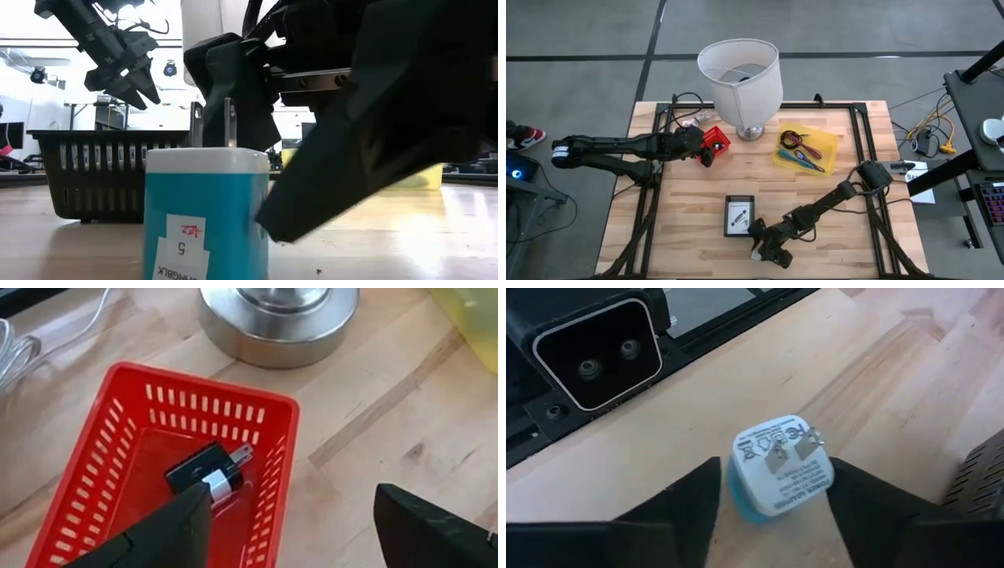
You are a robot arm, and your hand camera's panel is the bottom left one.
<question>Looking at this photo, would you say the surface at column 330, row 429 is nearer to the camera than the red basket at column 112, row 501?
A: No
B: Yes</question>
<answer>A</answer>
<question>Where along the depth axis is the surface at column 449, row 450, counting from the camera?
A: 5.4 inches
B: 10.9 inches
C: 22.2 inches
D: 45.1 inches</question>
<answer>B</answer>
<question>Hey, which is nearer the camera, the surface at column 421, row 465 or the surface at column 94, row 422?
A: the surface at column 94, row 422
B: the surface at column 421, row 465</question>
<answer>A</answer>
